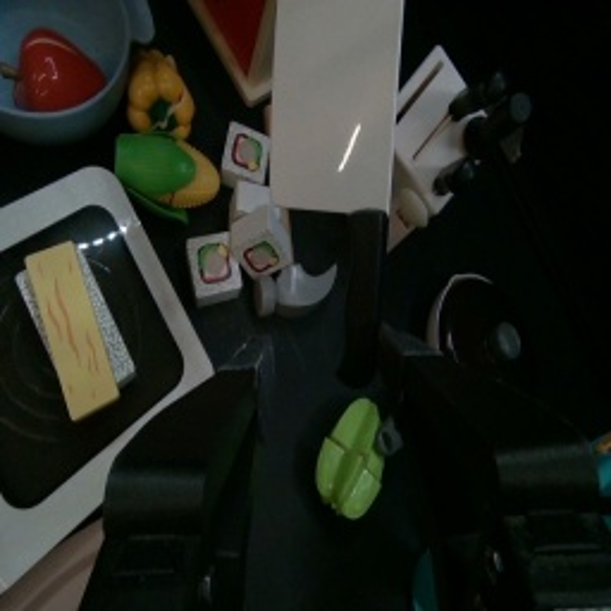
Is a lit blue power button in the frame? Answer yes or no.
no

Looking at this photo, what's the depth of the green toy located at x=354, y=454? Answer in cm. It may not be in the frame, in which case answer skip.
~31.9 cm

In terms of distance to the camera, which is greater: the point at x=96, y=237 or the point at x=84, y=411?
the point at x=96, y=237

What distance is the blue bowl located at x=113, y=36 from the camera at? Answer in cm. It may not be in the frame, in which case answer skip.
~33.6 cm

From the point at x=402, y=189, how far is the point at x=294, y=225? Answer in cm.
~11.2 cm

